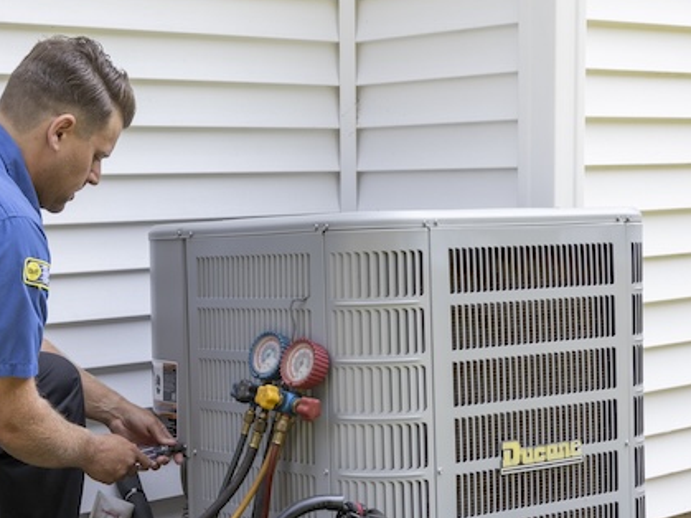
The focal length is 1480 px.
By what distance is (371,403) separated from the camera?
312 centimetres

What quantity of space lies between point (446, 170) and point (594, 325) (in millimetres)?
1065

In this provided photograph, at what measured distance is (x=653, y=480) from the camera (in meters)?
4.76

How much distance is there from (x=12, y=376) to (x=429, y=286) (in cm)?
88

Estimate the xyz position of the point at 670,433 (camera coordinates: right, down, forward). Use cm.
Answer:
(102, 55, 480)

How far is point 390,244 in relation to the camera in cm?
308

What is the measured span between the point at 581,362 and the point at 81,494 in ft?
4.18

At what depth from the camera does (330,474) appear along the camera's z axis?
10.4 ft

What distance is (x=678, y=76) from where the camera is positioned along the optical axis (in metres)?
4.67

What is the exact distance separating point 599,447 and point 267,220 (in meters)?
0.94

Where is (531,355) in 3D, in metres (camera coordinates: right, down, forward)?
(0.41, 0.21, 3.31)

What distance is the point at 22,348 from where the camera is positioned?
2981 millimetres

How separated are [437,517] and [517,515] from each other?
0.24 meters

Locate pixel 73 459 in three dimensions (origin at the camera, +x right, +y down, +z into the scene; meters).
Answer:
(-0.59, 0.43, 3.15)

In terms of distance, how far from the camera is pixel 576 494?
3.43 metres

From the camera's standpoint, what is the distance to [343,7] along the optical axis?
180 inches

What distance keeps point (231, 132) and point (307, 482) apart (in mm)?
1416

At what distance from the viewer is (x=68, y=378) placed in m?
3.55
